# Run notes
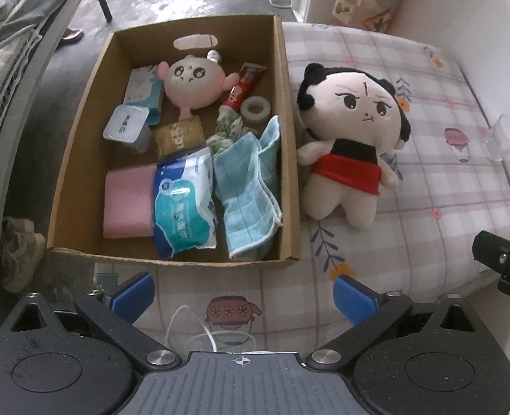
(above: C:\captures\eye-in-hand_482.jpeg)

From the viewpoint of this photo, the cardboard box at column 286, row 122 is 0.293 metres away.
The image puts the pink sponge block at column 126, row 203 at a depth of 0.348 metres.
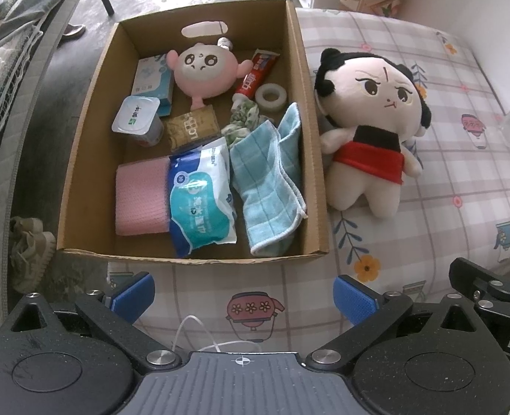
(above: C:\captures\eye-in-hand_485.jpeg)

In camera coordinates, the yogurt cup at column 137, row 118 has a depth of 0.338 metres.
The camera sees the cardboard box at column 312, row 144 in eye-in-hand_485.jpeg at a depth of 0.262 metres.
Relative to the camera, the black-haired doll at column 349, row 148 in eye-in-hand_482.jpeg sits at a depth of 0.316 metres.
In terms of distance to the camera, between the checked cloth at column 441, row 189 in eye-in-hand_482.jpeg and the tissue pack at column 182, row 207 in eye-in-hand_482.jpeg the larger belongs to the checked cloth.
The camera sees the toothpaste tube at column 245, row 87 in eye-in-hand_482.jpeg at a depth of 0.418 metres.
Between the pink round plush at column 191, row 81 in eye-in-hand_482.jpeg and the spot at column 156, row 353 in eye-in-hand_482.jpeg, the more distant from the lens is the pink round plush at column 191, row 81 in eye-in-hand_482.jpeg.
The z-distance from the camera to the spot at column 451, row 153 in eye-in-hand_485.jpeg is 0.368 metres.
